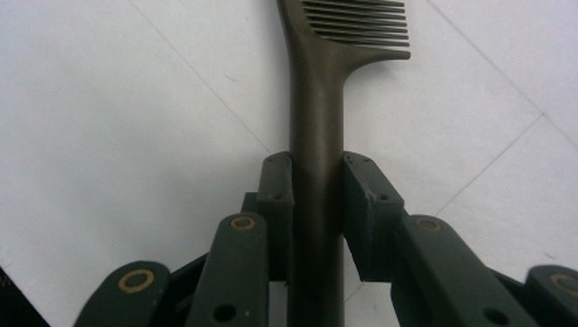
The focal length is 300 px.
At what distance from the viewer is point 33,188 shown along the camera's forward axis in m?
0.12

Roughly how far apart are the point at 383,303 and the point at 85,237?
12.2cm

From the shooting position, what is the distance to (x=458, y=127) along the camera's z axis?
121mm

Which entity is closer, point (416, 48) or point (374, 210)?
point (374, 210)

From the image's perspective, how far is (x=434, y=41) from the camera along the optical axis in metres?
0.12

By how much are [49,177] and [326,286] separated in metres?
0.12

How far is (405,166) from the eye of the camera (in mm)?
120

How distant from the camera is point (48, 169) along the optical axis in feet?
0.40

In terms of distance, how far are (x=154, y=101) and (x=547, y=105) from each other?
16.2 cm

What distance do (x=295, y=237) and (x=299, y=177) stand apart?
1.7 centimetres

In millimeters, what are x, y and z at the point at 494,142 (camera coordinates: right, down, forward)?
(84, -8, 120)

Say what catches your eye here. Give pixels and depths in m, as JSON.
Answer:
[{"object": "teeth", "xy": [357, 21], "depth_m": 0.092}]

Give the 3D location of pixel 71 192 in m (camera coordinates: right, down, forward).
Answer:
(-0.089, 0.012, 0.120)

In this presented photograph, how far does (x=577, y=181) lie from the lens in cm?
11.9

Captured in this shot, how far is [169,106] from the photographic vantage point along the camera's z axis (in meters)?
0.12

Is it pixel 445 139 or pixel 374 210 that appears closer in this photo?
pixel 374 210

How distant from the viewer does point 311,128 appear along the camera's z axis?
0.08 metres
